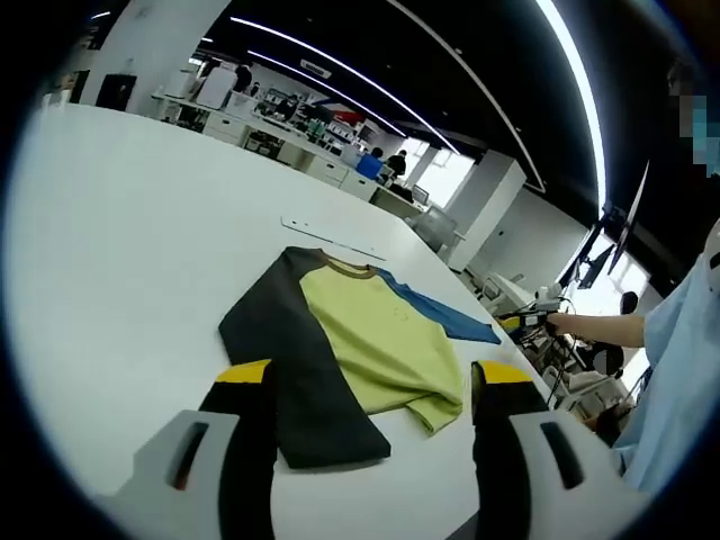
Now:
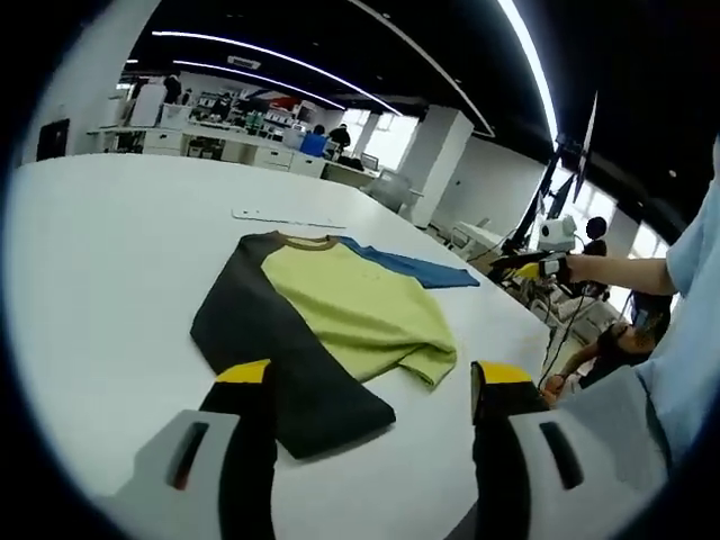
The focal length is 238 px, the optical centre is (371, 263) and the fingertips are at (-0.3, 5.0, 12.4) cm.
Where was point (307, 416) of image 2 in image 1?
[312, 433]
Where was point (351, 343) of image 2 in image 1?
[368, 377]
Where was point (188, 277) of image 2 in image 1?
[227, 274]
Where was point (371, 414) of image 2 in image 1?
[370, 444]
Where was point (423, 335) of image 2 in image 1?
[435, 384]
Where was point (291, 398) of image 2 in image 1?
[300, 413]
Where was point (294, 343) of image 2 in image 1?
[315, 363]
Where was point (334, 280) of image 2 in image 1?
[365, 311]
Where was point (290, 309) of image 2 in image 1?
[319, 330]
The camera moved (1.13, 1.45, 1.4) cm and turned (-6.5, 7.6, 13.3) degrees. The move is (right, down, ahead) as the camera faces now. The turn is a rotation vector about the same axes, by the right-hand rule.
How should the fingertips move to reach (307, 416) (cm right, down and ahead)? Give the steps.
In image 1: (312, 433)
Lens distortion: too large to triangulate
Depth by eye: about 15.6 cm
Right of the camera: about -5.1 cm
Down from the camera: about 12.3 cm
From the fingertips = (right, down, depth) - fingertips = (-5.1, 12.3, 15.6) - (-0.3, 5.0, 12.4) = (-4.8, 7.3, 3.2) cm
Between the fingers? no
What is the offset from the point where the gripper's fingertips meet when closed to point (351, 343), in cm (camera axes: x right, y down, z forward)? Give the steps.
In image 1: (368, 377)
Lens distortion: small
Corrected for the turn = (368, 377) rotated by (6.5, -7.6, -13.3) degrees = (360, 347)
Shift in x = 360 - 351 = 9 px, too small to triangulate
Depth by eye: about 25.5 cm
Right of the camera: about -2.3 cm
Down from the camera: about 9.0 cm
From the fingertips = (right, down, depth) - fingertips = (-2.3, 9.0, 25.5) - (-0.3, 5.0, 12.4) = (-2.0, 4.0, 13.1) cm
Between the fingers? no
